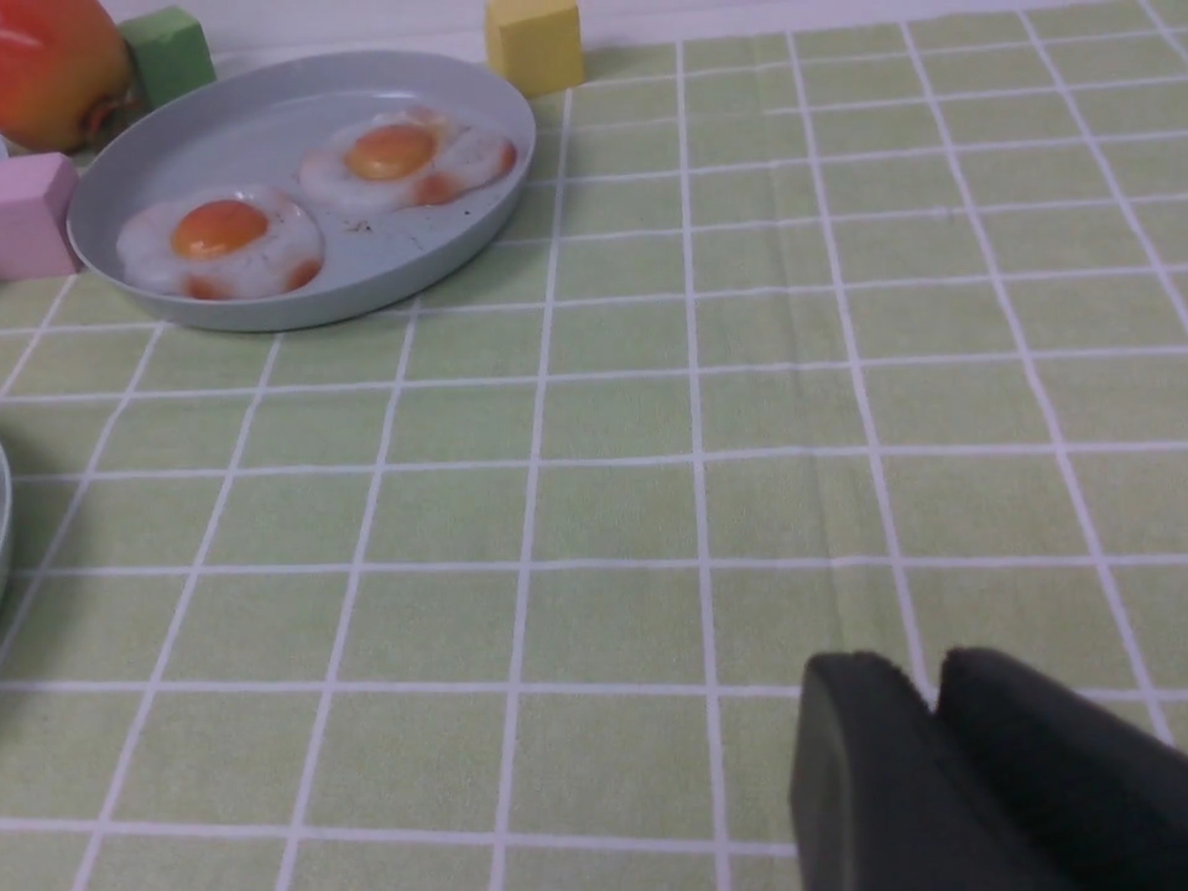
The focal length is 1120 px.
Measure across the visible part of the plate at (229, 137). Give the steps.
Actual size ≈ 18.6 cm
Opposite edges: (74, 248), (535, 138)
Size in pixels = √((535 - 74)² + (248 - 138)²) = 474 px
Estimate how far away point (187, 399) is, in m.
0.383
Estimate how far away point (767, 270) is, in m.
0.386
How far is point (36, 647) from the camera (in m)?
0.312
